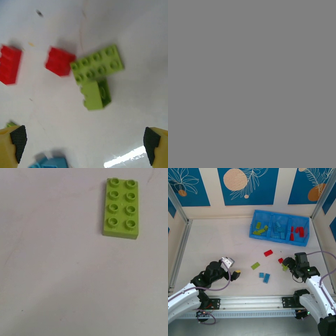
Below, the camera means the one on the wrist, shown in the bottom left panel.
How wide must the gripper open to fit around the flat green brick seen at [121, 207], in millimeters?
31 millimeters
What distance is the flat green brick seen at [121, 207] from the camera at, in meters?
0.269 meters
